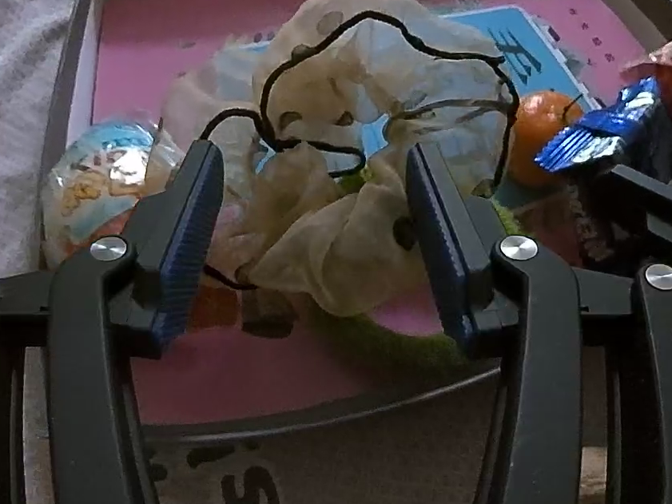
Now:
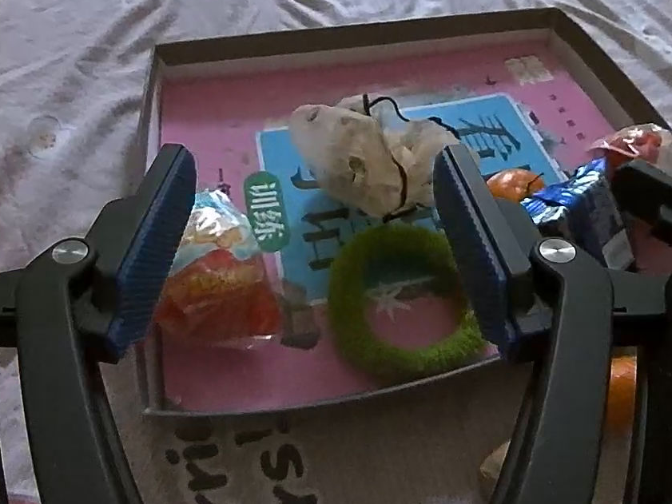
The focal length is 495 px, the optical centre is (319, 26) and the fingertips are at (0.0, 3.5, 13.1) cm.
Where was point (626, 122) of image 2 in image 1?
[663, 40]
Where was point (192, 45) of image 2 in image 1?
out of view
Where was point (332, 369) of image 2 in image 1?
[312, 364]
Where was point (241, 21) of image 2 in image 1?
out of view
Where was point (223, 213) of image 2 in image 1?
[154, 154]
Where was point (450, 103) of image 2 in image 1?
[453, 15]
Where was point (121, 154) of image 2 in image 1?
[52, 85]
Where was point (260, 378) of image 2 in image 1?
[215, 380]
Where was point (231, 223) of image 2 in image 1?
[163, 167]
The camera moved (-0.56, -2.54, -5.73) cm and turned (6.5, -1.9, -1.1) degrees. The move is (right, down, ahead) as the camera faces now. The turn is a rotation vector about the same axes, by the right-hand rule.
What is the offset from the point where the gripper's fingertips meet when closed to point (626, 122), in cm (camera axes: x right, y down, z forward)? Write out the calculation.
In image 1: (663, 40)
Lens distortion: large, but it mostly cancels out here
Corrected for the turn = (663, 40) rotated by (-6.5, 1.9, 1.1) degrees = (691, 105)
Disparity in x = 691 - 626 = 65 px
Pixels from centre = 691 - 319 = 372 px
Depth = (focal length * move right - pixels from centre * move ahead) / disparity = (495 * (-0.56) - 372 * (-5.73)) / 65 = (-277.2 - (-2131.56)) / 65 = 1854.36 / 65 = 28.5 cm
Right of the camera ~ 20.9 cm
Down from the camera ~ 6.5 cm
Offset = (right, down, depth) - fingertips = (20.9, 6.5, 28.5) - (0.0, 3.5, 13.1) = (20.9, 3.0, 15.4) cm
Between the fingers? no
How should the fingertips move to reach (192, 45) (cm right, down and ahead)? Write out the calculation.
In image 1: out of view, so can't triangulate
Depth ~ 31.3 cm
Right of the camera ~ -8.2 cm
Down from the camera ~ 1.3 cm
Offset = (right, down, depth) - fingertips = (-8.2, 1.3, 31.3) - (0.0, 3.5, 13.1) = (-8.2, -2.2, 18.2) cm
Between the fingers? no
